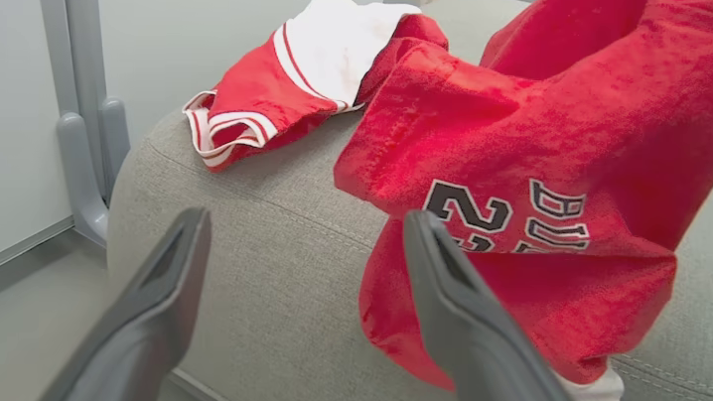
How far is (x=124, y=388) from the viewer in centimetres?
6.8

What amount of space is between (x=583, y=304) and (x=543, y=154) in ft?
0.23

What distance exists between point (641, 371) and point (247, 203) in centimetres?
29.1

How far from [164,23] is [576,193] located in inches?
28.39

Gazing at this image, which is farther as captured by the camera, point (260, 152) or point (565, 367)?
point (260, 152)

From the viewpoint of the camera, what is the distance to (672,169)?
0.627 feet

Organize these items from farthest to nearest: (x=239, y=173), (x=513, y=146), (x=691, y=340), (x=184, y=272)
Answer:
(x=239, y=173), (x=691, y=340), (x=513, y=146), (x=184, y=272)

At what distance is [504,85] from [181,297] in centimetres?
15.4

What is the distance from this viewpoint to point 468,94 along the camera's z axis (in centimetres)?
19.3

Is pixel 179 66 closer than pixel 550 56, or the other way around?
pixel 550 56

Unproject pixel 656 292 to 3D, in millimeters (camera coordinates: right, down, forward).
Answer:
(123, 38, 209)

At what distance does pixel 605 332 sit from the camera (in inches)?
8.19

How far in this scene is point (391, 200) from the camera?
20.1 cm

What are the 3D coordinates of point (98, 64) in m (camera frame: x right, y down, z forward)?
(-0.364, -0.196, 0.655)

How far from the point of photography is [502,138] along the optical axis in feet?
0.62

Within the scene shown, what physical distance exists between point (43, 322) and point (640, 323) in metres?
0.71

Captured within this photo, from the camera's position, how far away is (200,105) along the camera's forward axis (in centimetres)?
44.9

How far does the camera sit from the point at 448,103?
196 mm

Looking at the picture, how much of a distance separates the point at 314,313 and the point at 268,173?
0.395 feet

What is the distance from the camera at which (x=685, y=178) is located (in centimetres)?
19.3

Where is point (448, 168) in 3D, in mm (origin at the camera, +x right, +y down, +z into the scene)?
(35, -12, 193)

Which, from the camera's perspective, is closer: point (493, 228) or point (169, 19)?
point (493, 228)

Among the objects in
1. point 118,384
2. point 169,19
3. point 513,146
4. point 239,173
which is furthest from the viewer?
point 169,19
